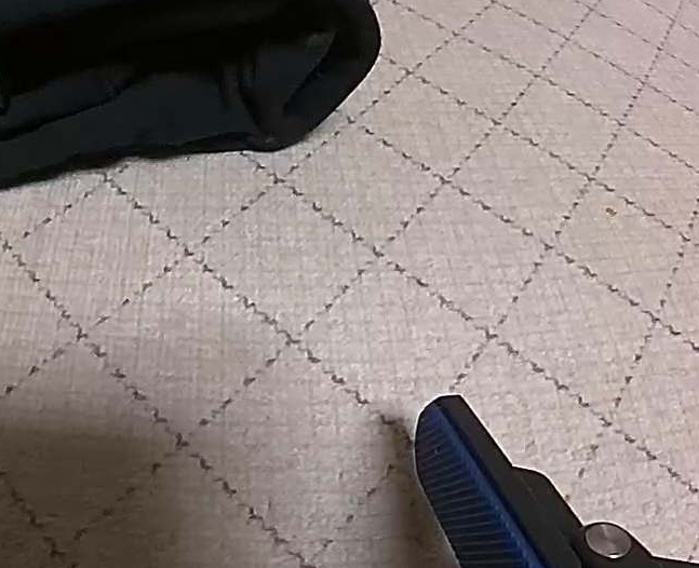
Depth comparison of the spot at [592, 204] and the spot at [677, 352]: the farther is the spot at [592, 204].
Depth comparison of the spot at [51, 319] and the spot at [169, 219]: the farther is the spot at [169, 219].
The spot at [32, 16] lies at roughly 148 mm from the camera.
